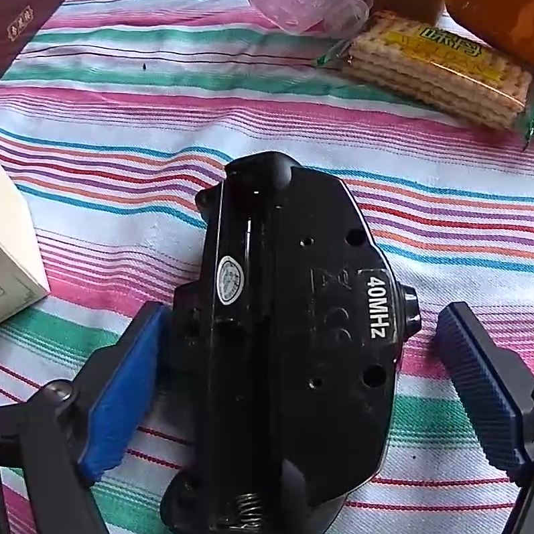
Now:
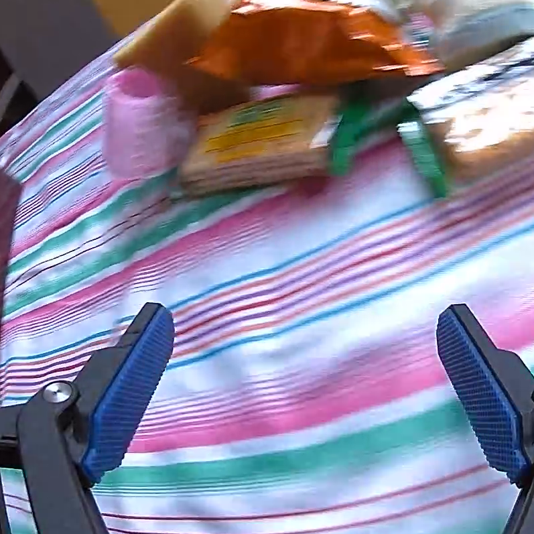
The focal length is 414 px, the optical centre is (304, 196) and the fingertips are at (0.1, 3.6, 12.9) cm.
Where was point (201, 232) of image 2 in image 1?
[342, 110]
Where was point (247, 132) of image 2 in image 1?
[443, 51]
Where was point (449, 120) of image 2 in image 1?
out of view
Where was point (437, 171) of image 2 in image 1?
out of view
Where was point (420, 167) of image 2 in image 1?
out of view
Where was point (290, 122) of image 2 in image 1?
[491, 70]
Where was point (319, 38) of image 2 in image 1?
out of view
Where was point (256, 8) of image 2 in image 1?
out of view
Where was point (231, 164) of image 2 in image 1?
[418, 67]
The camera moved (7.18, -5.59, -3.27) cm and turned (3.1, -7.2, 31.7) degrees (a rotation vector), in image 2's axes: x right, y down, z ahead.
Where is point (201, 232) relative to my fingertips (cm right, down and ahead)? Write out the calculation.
Same point in image 1: (342, 110)
Lens distortion: small
With the camera's turn undone = (342, 110) rotated by (-3.1, 7.2, -31.7) degrees = (347, 110)
Parallax in x = 347 - 201 = 146 px
Pixels from centre = 347 - 304 = 43 px
Depth = (focal length × move right - pixels from centre × move ahead) / parallax = (414 × 7.18 - 43 × (-3.27)) / 146 = (2972.52 - (-140.61)) / 146 = 3113.13 / 146 = 21.3 cm
Right of the camera ≈ -5.5 cm
Down from the camera ≈ 1.9 cm
From the fingertips = (right, down, depth) - fingertips = (-5.5, 1.9, 21.3) - (0.1, 3.6, 12.9) = (-5.6, -1.7, 8.4) cm
Would the fingertips close on that exact spot? no
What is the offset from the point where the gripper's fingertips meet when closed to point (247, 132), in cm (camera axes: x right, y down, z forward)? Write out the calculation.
Same point in image 1: (443, 51)
Lens distortion: significant, but it mostly cancels in the depth
With the camera's turn undone = (443, 51) rotated by (-3.1, 7.2, -31.7) degrees = (402, 4)
Parallax in x = 402 - 247 = 155 px
Pixels from centre = 402 - 304 = 98 px
Depth = (focal length × move right - pixels from centre × move ahead) / parallax = (414 × 7.18 - 98 × (-3.27)) / 155 = (2972.52 - (-320.46)) / 155 = 3292.98 / 155 = 21.2 cm
Right of the camera = (x - centre x) × depth / focal length = (247 - 304) × 21.2 / 414 = -2.9 cm
Down from the camera = (y - centre y) × depth / focal length = (132 - 196) × 21.2 / 414 = -3.3 cm
From the fingertips = (right, down, depth) - fingertips = (-2.9, -3.3, 21.2) - (0.1, 3.6, 12.9) = (-3.0, -6.9, 8.3) cm
Would the fingertips close on that exact spot? no
